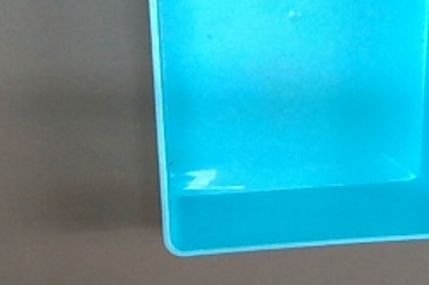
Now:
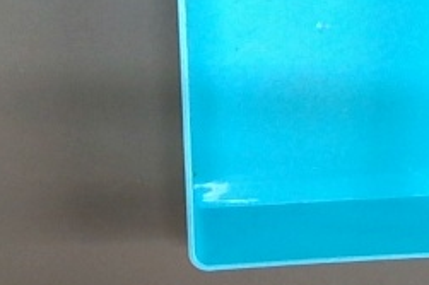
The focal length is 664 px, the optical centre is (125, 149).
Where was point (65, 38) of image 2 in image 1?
[41, 29]
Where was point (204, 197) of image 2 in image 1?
[179, 185]
